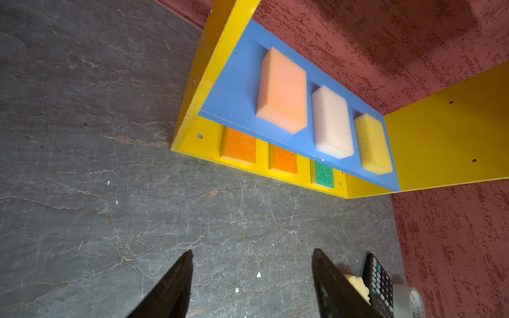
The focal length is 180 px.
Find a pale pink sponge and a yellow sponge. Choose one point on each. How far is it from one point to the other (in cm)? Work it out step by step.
Pale pink sponge: at (281, 105), depth ≈ 23.7 cm
Yellow sponge: at (375, 158), depth ≈ 34.9 cm
Gap in the image plane ≈ 21.1 cm
Depth gap = 34.9 − 23.7 = 11.2 cm
Total distance = √(gap in the image plane² + depth gap²) = √(21.1² + 11.2²) = 23.9 cm
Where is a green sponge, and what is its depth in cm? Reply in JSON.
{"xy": [322, 175], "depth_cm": 46.7}
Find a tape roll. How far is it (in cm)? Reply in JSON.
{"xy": [407, 299], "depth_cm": 49.7}
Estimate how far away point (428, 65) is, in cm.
47.8
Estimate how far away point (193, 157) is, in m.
0.333
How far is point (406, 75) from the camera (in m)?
0.510
